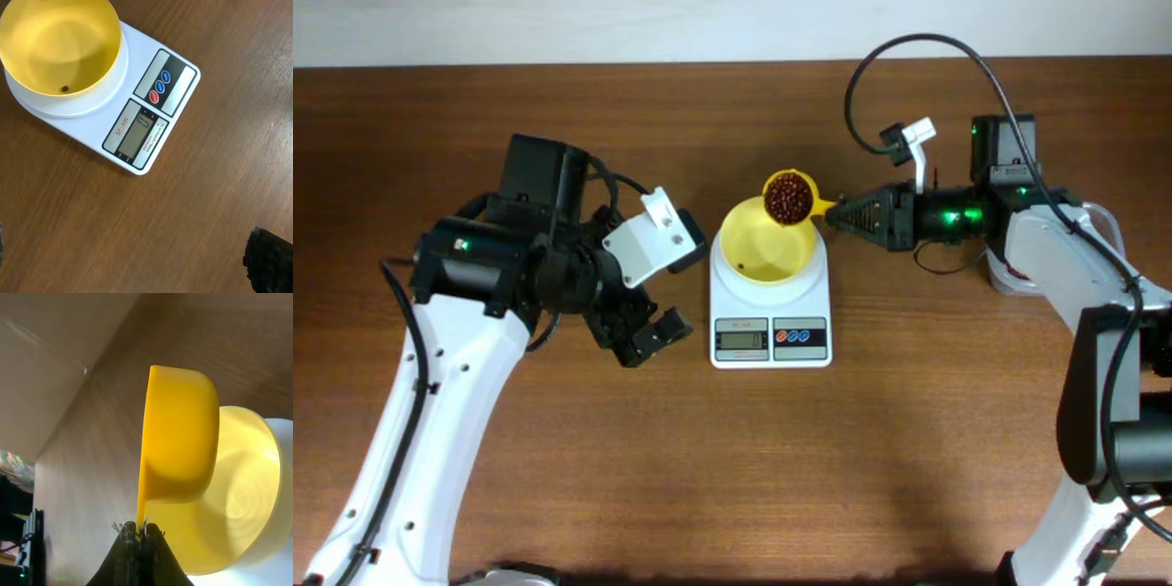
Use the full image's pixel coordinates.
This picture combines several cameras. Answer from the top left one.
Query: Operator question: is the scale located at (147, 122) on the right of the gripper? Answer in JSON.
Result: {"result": true}
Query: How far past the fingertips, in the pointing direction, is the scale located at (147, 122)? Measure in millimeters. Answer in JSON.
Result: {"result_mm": 224}
